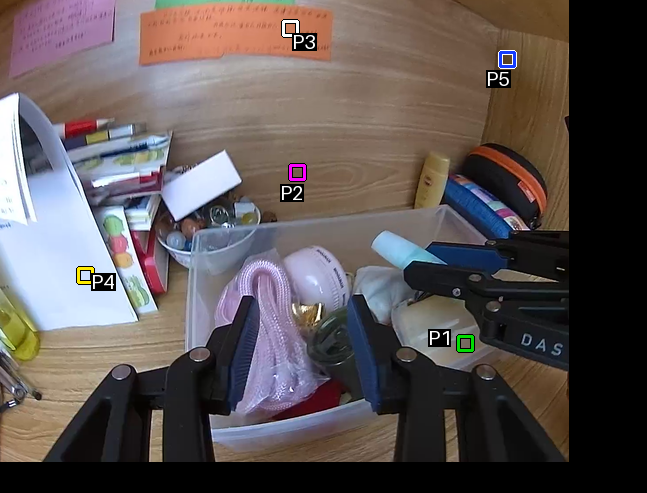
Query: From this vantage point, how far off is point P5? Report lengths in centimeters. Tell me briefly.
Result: Maybe 26.7 centimetres.
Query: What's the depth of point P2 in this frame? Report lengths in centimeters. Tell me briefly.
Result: About 33.3 centimetres.
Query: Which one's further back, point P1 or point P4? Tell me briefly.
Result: Point P4.
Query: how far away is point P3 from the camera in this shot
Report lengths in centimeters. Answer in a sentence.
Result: It's roughly 23.3 centimetres from the lens.
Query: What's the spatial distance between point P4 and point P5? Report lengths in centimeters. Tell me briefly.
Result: Approximately 63.3 centimetres.
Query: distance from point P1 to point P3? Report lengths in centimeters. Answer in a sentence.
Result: It comes to 32.2 centimetres.
